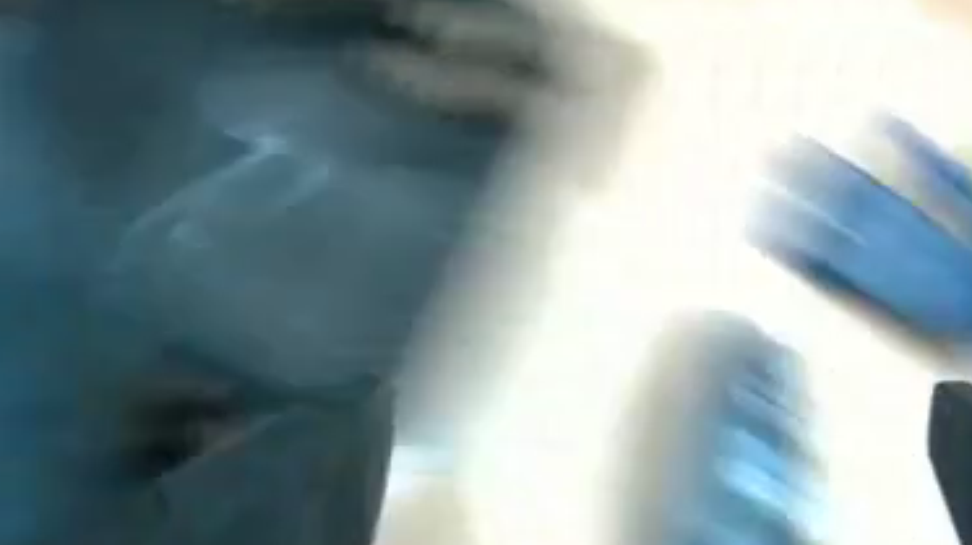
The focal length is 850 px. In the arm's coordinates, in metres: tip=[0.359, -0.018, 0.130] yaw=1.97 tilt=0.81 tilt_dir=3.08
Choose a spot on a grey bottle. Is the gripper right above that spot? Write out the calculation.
Grey bottle: at (741, 533)
Spot straight below the gripper: (431, 495)
Offset right in the image ≈ 0.090 m
Offset up in the image ≈ -0.008 m
Image right, in the arm's axes = (cos(yaw), sin(yaw)) = (cos(1.97), sin(1.97)) = (-0.389, 0.921)
Image up, in the arm's axes = (-sin(yaw), cos(yaw)) = (-0.921, -0.389)
Move = offset right × image right + offset up × image up = 0.090 × (-0.389, 0.921) + (-0.008) × (-0.921, -0.389) = (-0.028, 0.086) m
New position = tip + move = (0.359, -0.018) + (-0.028, 0.086) = (0.331, 0.068) m
Length of the move = √((-0.028)² + 0.086²) = 0.090 m
Lined up (within 0.02 m)? 0.090 ≥ 0.02, so no
